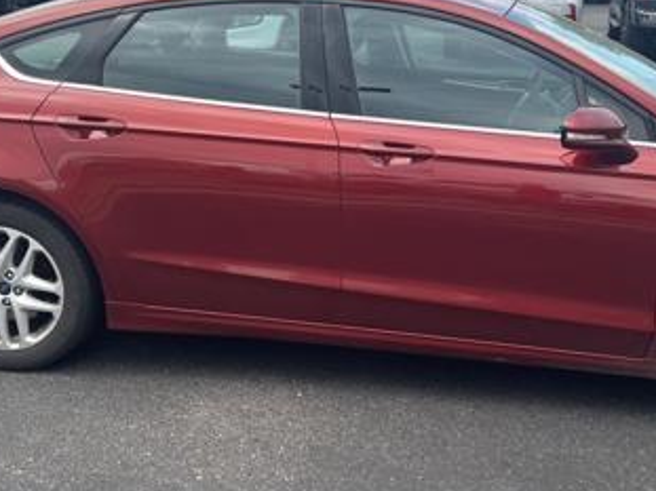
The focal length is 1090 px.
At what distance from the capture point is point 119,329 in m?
4.51

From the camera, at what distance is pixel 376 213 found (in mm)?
3936

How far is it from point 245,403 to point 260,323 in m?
0.31

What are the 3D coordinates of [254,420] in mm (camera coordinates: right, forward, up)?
(-270, 4034, -643)

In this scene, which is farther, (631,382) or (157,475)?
(631,382)

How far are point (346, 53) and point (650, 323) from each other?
1.49 meters

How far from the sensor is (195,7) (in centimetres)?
425

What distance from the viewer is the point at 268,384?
4.33m

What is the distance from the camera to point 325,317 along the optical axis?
4.13 m

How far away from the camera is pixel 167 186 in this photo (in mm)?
4098

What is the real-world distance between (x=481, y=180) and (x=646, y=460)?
3.71 feet

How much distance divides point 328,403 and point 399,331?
1.29ft

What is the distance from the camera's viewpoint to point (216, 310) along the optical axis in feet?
13.9

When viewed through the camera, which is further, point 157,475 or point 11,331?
point 11,331

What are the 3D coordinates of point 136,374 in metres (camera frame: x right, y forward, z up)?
(-0.77, 4.43, -0.52)

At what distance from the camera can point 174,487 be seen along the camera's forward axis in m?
3.57

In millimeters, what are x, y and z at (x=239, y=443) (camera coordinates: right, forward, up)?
(-310, 3861, -696)

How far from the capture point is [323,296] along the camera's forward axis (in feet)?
13.4

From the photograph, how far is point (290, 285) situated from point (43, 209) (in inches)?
39.8

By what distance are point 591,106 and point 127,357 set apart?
7.07ft
